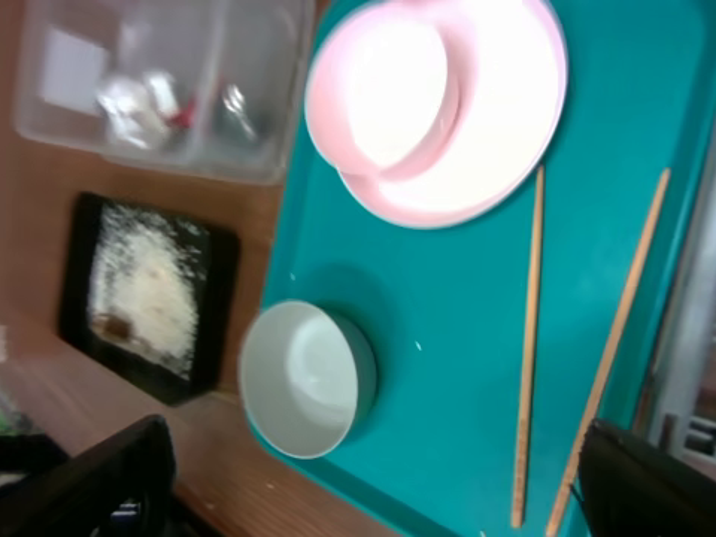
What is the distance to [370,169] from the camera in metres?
0.360

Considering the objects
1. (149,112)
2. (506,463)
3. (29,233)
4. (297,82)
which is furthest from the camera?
(29,233)

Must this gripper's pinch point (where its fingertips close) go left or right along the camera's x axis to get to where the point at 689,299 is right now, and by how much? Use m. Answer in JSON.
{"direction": "right", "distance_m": 0.130}

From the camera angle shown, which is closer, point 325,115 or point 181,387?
point 325,115

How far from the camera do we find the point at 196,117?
367mm

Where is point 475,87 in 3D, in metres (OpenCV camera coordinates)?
(0.084, -0.129, 0.341)

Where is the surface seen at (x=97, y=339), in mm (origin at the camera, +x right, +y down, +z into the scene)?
(-326, 89, 617)

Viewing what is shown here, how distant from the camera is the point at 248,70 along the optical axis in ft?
1.361

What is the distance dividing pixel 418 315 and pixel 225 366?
0.228 metres

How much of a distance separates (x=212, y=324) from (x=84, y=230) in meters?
0.264

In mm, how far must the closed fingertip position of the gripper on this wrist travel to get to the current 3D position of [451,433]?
274

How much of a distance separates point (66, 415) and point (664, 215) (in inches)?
29.26

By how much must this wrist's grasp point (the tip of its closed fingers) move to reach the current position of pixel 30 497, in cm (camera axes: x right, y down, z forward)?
(-4.6, -0.5, -3.1)

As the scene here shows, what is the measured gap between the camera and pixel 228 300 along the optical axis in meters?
0.484

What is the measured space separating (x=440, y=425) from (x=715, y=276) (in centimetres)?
21.7

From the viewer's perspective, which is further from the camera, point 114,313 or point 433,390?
point 114,313

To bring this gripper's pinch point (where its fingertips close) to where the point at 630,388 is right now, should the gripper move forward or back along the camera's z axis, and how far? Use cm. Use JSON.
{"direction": "forward", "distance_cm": 18.4}

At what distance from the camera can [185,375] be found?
20.72 inches

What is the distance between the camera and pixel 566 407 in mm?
304

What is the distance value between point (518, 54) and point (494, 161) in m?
0.073

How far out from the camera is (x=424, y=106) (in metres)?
0.358

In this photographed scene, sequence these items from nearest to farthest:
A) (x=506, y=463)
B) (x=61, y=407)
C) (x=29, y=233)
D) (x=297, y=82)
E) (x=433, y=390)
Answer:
(x=506, y=463)
(x=433, y=390)
(x=297, y=82)
(x=61, y=407)
(x=29, y=233)

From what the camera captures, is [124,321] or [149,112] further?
[124,321]

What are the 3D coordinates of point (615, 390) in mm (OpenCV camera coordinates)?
(156, 73, 286)

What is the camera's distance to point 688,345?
0.189 m

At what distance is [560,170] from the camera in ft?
1.019

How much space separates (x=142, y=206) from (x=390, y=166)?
36.4cm
